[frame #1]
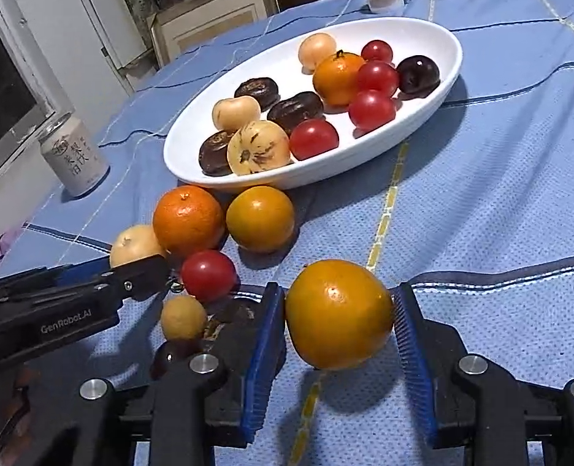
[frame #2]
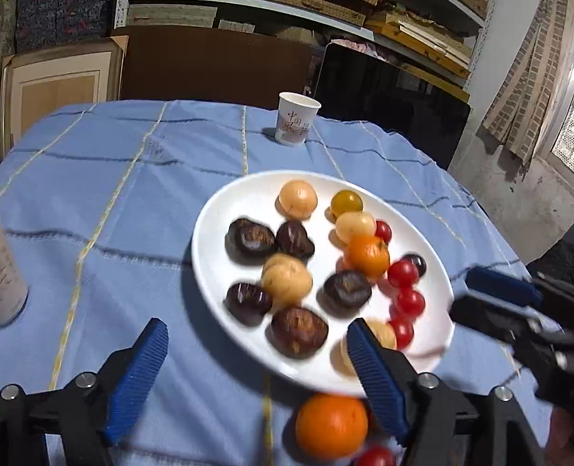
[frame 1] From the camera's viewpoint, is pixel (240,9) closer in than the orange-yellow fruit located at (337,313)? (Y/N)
N
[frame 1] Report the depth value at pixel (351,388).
14.3 centimetres
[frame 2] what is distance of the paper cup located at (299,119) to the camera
45.0 centimetres
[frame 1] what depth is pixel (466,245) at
15.7 centimetres
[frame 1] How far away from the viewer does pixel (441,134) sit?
23.0 centimetres
